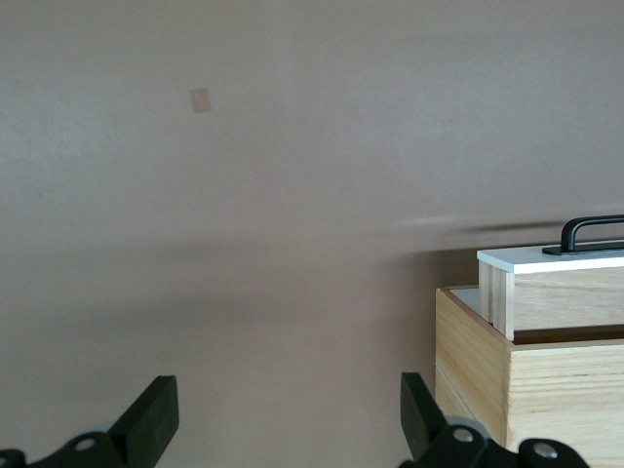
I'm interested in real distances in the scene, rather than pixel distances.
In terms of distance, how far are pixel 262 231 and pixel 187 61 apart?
0.784 ft

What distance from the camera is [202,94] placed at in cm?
48.9

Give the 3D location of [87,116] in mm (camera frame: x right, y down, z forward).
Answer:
(-297, -159, 489)

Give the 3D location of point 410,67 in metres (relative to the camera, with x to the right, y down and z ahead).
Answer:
(0.126, -0.223, 0.492)

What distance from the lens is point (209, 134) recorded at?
498 mm

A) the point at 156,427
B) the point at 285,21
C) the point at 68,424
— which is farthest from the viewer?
the point at 68,424

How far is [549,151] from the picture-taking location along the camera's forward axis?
0.517 m

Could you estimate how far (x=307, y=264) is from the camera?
1.747ft

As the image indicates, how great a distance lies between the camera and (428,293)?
54.6cm

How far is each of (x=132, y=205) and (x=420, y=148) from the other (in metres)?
0.398

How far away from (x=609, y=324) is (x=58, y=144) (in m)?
0.705

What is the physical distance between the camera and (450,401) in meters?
0.500

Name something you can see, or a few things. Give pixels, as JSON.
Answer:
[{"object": "handle", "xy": [593, 232]}]

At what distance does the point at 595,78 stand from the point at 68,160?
71.2cm

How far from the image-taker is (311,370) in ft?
1.838

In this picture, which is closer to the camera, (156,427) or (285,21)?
(156,427)

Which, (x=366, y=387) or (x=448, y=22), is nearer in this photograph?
(x=448, y=22)

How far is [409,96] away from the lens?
19.61 inches
